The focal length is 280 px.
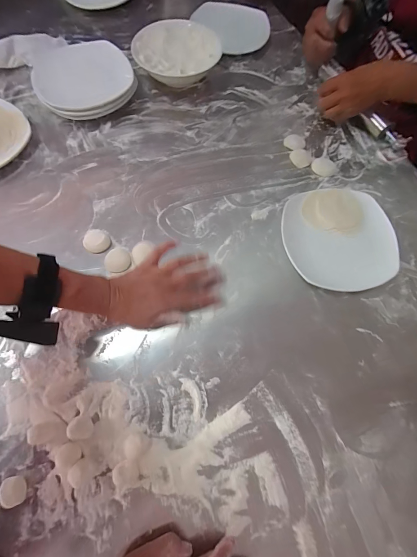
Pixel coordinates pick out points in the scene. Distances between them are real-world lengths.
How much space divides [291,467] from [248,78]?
2.393 feet

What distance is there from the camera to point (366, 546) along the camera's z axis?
32.8 centimetres

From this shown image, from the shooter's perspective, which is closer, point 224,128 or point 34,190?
point 34,190

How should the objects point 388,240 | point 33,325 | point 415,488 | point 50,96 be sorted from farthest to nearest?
point 50,96 > point 388,240 > point 415,488 > point 33,325

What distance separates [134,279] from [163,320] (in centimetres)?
7.0

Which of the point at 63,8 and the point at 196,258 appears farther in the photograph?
the point at 63,8

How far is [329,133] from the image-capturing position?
559mm

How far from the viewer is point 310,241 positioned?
1.507 feet

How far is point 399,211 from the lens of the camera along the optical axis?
50.1 cm

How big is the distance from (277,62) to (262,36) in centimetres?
14.4

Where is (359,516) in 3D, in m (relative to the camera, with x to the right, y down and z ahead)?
(0.183, 0.289, 0.335)

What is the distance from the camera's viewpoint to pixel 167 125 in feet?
1.792

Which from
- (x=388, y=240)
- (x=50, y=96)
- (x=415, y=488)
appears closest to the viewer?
(x=415, y=488)

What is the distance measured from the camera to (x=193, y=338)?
1.326ft

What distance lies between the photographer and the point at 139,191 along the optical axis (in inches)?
19.25

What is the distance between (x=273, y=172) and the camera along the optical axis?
0.518 m

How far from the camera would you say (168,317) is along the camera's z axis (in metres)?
0.389

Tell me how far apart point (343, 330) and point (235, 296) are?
171 mm

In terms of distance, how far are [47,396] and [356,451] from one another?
413mm

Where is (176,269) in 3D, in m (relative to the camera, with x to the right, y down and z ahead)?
(-0.045, -0.012, 0.391)

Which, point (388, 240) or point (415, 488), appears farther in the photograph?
point (388, 240)

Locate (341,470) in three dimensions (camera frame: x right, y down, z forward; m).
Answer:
(0.170, 0.245, 0.352)

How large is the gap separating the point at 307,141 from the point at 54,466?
66.8 centimetres
